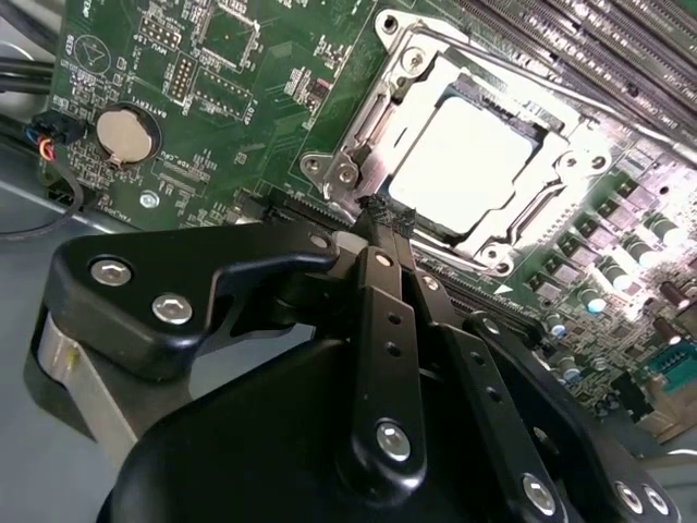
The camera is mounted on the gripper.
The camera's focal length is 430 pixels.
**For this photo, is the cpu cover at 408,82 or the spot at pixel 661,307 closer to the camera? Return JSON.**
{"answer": "cpu cover at 408,82"}

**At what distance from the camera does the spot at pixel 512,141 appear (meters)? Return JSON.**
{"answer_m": 0.153}

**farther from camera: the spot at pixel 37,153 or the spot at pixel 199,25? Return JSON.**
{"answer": "spot at pixel 37,153"}

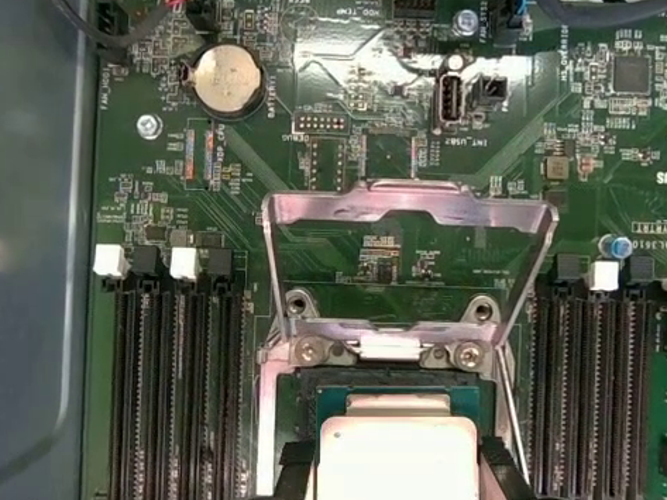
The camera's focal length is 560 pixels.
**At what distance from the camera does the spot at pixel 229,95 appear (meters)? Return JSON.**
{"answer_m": 0.164}

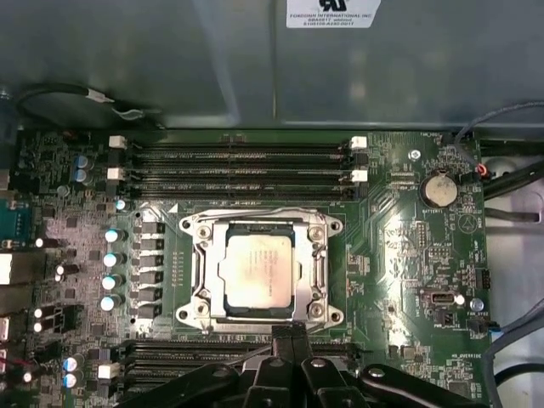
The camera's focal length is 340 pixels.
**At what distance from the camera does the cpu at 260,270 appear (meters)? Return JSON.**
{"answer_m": 0.203}

